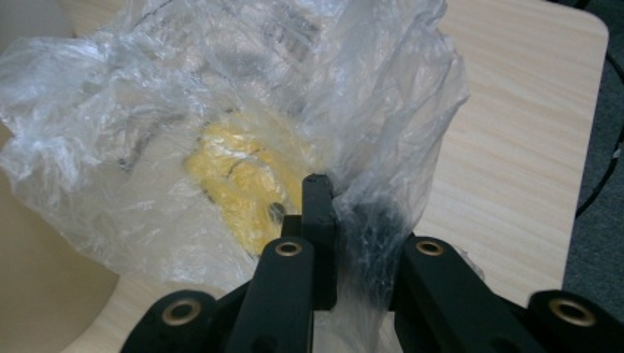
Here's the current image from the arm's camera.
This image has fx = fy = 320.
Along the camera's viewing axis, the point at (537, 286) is 8.1in out.
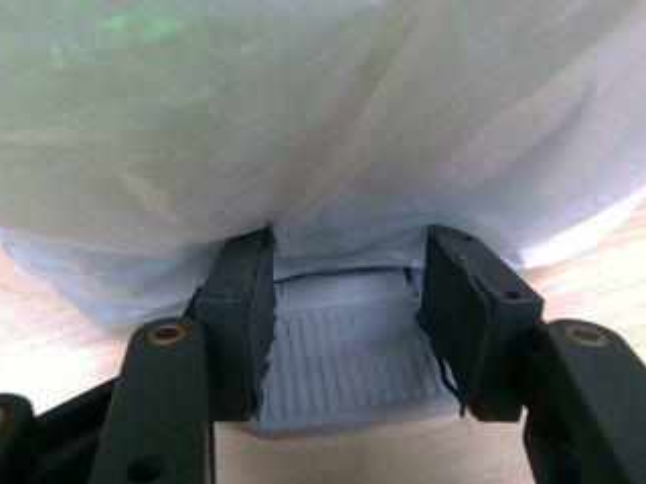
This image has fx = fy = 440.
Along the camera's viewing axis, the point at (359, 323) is 4.1in out.
